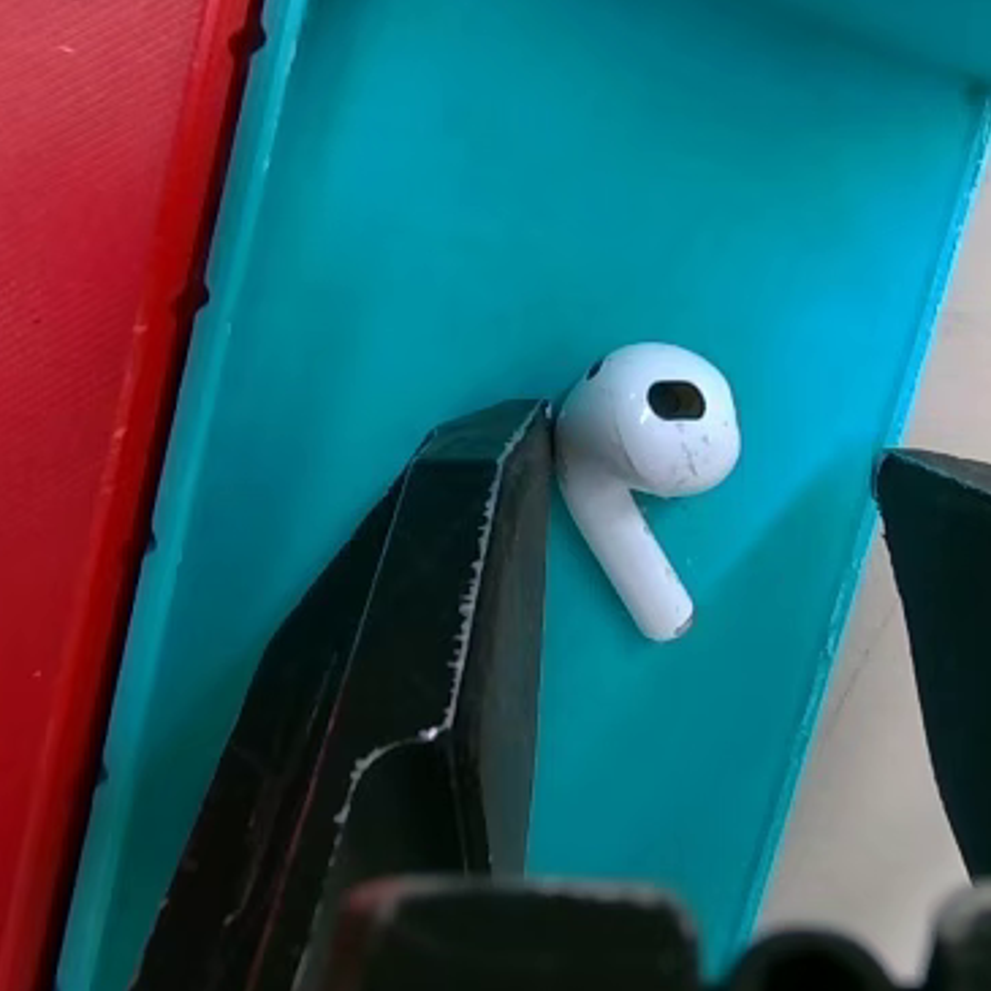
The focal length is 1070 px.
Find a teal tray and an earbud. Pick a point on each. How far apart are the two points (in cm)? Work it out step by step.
Teal tray: pixel (628, 63), depth: about 10.5 cm
Earbud: pixel (650, 422), depth: about 9.9 cm
Gap across the image: about 3.5 cm
Depth gap = 10.5 - 9.9 = 0.6 cm
Straight-line distance = sqrt(gap across the image^2 + depth gap^2) = sqrt(3.5^2 + 0.6^2) = 3.6 cm
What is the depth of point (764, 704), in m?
0.118
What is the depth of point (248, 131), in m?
0.074
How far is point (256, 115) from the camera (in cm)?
7.4
